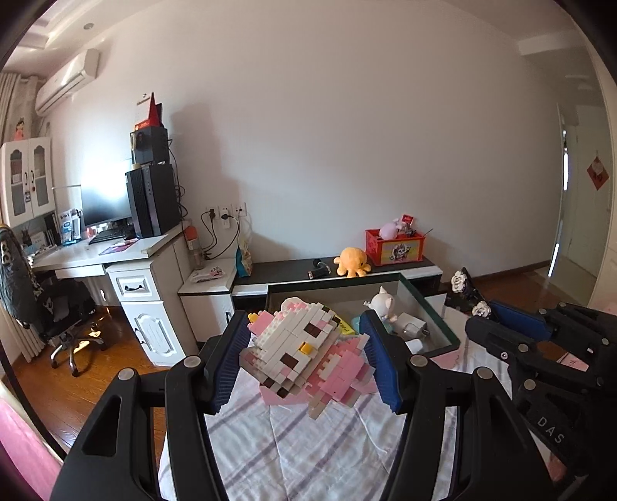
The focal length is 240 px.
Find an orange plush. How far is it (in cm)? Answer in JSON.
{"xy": [350, 261], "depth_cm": 123.3}
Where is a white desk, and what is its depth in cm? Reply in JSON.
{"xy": [154, 269], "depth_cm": 91.6}
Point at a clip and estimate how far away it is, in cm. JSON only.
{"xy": [468, 292], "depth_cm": 13.0}
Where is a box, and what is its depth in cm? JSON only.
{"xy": [426, 306], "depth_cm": 36.6}
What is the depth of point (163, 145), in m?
1.061
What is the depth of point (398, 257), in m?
1.334
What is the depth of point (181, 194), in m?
1.306
